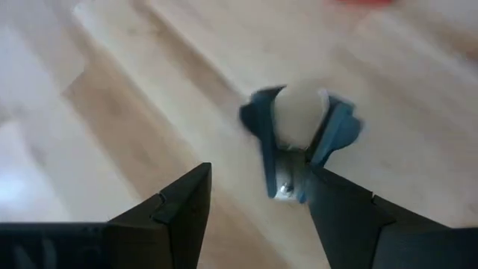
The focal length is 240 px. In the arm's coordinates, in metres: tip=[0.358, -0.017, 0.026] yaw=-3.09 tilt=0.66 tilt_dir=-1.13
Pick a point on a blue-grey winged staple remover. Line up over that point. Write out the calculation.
Blue-grey winged staple remover: pixel (299, 142)
Where the gripper would land: (270, 181)
Gap right in the image ~ 0.016 m
Gap up in the image ~ 0.021 m
Image right, in the arm's axes = (cos(yaw), sin(yaw)) = (cos(-3.09), sin(-3.09)) = (-0.999, -0.052)
Image up, in the arm's axes = (-sin(yaw), cos(yaw)) = (0.052, -0.999)
Move = gap right * image right + gap up * image up = 0.016 * (-0.999, -0.052) + 0.021 * (0.052, -0.999) = (-0.015, -0.022) m
New position = tip + move = (0.358, -0.017) + (-0.015, -0.022) = (0.343, -0.039) m
Length of the move = sqrt((-0.015)**2 + (-0.022)**2) = 0.027 m
Lined up already (within 0.02 m)? 0.027 >= 0.02, so no
